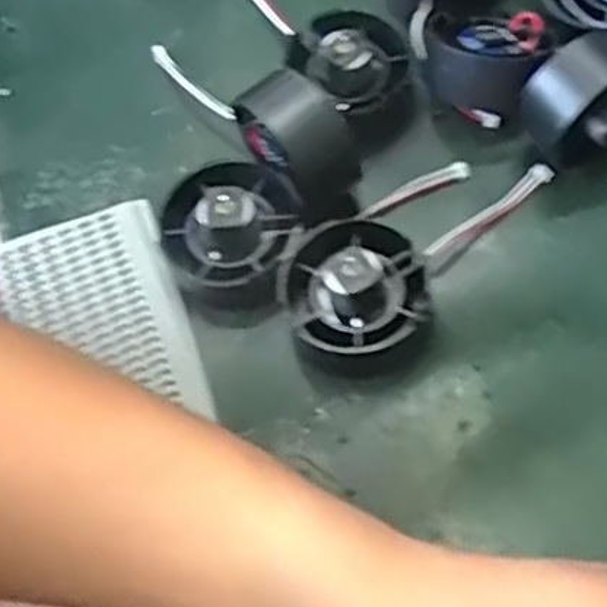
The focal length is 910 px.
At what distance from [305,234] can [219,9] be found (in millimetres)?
151

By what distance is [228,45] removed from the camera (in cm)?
44.1

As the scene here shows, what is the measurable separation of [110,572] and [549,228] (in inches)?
7.85

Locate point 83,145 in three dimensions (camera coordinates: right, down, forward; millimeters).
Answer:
(-91, -67, 392)

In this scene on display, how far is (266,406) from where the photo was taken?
334 mm

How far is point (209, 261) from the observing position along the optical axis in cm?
34.4

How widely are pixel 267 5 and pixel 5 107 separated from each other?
0.126m

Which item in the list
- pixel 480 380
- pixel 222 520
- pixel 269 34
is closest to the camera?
pixel 222 520

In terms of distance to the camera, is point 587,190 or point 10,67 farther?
point 10,67

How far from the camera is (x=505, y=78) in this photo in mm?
348

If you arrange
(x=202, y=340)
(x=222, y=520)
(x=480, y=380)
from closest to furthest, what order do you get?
(x=222, y=520)
(x=480, y=380)
(x=202, y=340)

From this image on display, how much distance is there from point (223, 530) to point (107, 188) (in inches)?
6.90

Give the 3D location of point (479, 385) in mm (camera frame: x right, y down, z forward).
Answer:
(62, 29, 321)

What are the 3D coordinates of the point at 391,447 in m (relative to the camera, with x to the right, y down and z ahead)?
(0.031, 0.049, 0.319)

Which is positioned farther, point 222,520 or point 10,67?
point 10,67

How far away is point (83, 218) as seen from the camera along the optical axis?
37.3 cm

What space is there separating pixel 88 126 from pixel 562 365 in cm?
22.0

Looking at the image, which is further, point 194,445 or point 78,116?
point 78,116

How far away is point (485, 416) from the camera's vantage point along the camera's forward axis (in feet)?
1.041

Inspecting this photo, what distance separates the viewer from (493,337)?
326mm

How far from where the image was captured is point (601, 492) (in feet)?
0.994

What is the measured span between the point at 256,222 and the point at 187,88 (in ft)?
0.257

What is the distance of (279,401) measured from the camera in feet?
1.090
